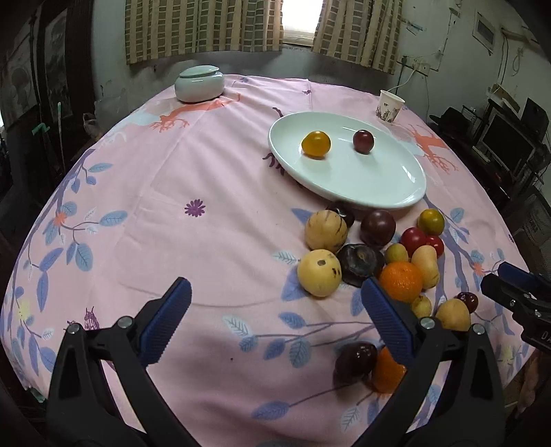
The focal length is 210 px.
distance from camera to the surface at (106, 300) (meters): 0.140
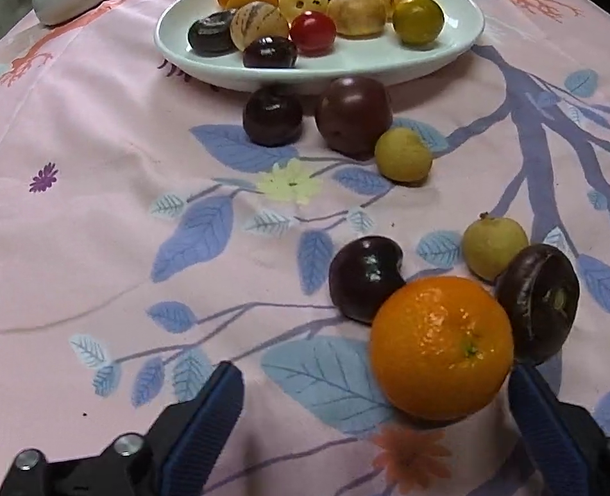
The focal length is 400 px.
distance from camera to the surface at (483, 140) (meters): 0.205
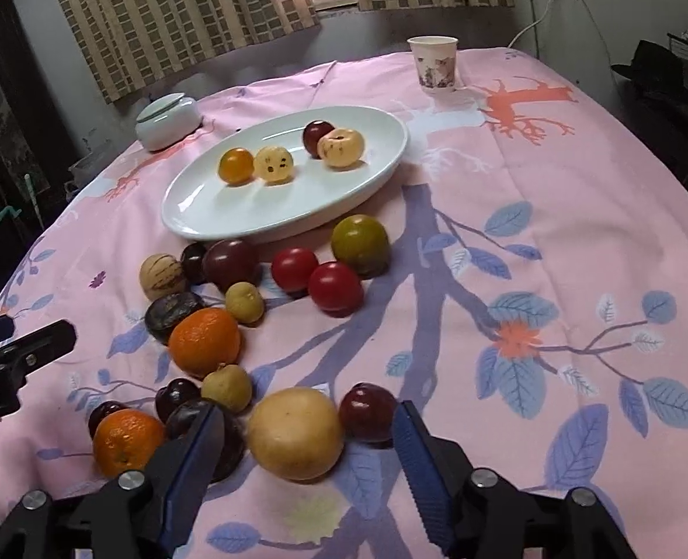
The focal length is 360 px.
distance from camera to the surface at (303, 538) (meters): 0.125
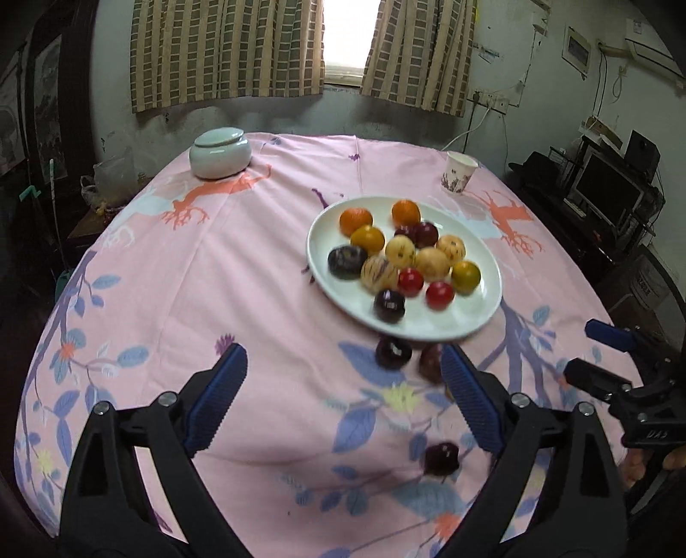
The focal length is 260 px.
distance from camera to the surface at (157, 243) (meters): 0.319
